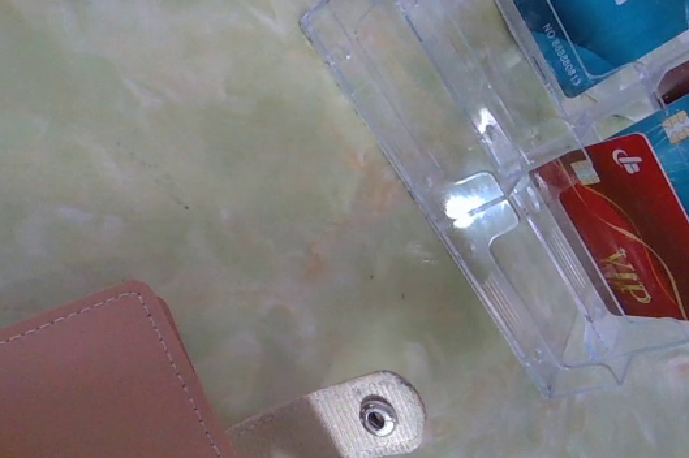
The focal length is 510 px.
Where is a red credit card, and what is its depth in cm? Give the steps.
Pixel: (619, 199)
Opposite edges: (591, 255), (681, 207)
Size in the image = √((681 − 591)² + (255 − 207)²) = 102 px
Actual size ≈ 4.0 cm
Distance from the camera = focal length × actual size / size in the image = 510 × 4.0 / 102 = 20.0 cm
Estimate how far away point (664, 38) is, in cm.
19.1
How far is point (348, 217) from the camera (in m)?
0.187
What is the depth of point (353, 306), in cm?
17.8
